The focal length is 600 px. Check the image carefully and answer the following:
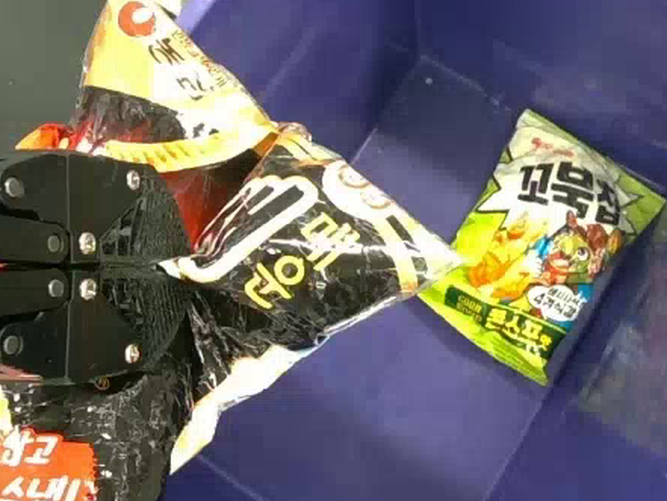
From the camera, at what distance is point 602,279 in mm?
345

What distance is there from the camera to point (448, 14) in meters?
0.348

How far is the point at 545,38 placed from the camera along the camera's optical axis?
317mm

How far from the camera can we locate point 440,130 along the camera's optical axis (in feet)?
1.255

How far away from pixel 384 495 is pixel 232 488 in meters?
0.090

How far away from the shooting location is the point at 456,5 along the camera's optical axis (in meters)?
0.338

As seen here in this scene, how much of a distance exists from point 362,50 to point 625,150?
0.169 meters

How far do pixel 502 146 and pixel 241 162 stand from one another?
0.753 ft

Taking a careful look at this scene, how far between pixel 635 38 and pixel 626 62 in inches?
0.67

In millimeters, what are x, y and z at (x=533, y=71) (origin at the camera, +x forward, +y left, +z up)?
(343, -118, 106)

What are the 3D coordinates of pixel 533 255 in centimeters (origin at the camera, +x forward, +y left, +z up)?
(33.9, -11.7, -0.3)

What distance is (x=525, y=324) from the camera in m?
0.338

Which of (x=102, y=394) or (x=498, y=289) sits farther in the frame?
(x=498, y=289)

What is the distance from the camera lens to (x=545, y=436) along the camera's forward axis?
305 mm

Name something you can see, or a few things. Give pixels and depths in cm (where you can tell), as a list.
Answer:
- black snack bag (301,244)
- purple crate (536,32): 31.6 cm

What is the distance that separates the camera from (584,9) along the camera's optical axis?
0.933ft

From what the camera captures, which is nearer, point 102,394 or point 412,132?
point 102,394
